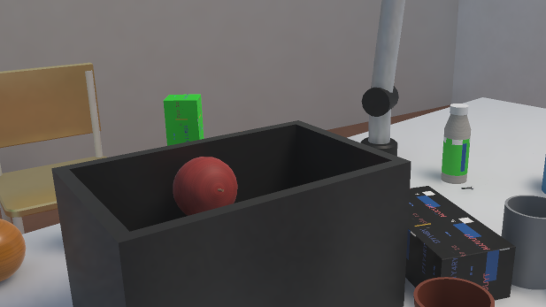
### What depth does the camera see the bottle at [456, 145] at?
95 cm.

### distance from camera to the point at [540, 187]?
95 cm.

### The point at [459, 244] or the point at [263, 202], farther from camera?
The point at [459, 244].

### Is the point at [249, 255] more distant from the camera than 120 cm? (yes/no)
No.

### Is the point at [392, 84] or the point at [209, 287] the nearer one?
The point at [209, 287].

